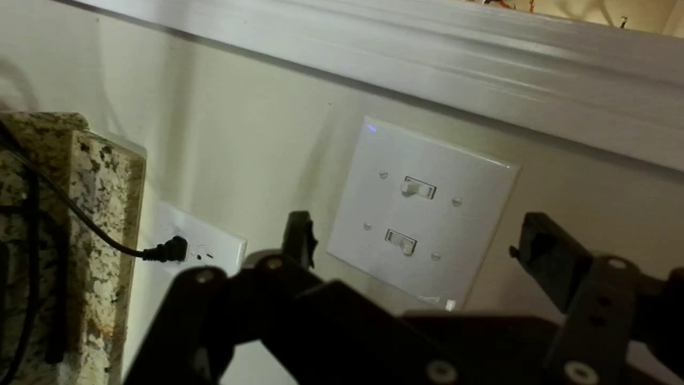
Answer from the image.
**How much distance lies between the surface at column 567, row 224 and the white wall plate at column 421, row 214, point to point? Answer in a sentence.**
The surface at column 567, row 224 and the white wall plate at column 421, row 214 sit about 9.8 cm from each other.

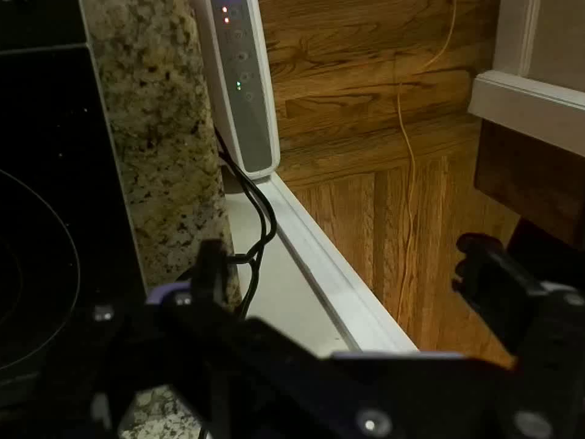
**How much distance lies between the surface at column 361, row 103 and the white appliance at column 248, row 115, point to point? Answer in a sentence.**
The surface at column 361, row 103 and the white appliance at column 248, row 115 sit about 72.1 cm from each other.

